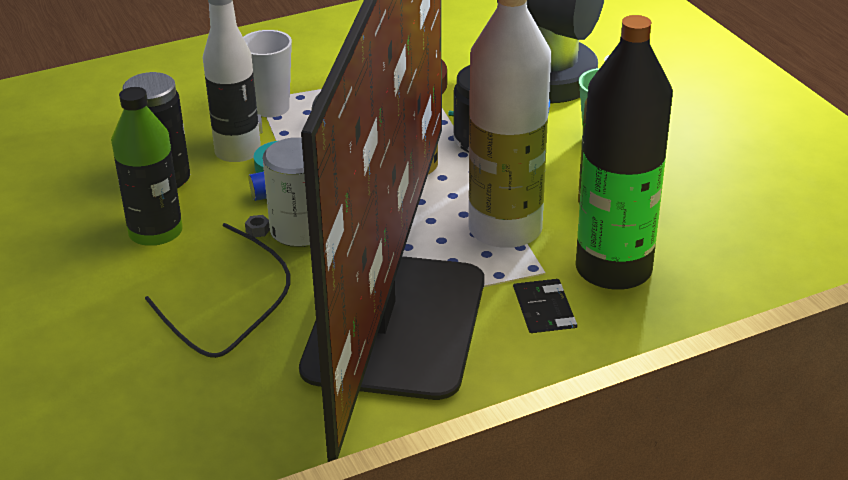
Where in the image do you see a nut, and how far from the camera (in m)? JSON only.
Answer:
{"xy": [257, 226], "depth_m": 1.563}

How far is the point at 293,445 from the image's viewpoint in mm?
1296

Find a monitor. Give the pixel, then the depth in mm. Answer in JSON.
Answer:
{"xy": [371, 219], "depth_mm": 1218}

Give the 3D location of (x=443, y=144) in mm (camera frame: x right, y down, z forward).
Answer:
(25, -124, 1721)

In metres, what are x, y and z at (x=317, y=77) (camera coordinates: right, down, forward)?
(-0.150, -0.229, 1.869)

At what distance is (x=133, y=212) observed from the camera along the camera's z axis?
153.4 cm

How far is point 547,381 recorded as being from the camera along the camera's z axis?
1364 millimetres

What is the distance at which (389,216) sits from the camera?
130.8cm

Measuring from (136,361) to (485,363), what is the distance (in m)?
0.368

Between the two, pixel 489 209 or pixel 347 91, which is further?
pixel 489 209

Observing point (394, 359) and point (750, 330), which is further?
point (394, 359)

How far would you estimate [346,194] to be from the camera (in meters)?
1.100

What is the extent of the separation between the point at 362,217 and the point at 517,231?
1.281 feet

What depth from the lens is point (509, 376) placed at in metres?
1.370

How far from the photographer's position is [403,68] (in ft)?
4.281

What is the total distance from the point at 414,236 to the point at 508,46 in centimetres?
27.7

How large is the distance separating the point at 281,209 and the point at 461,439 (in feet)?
1.992

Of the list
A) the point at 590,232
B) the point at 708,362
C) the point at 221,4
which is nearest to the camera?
the point at 708,362

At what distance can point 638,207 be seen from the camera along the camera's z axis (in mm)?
1416
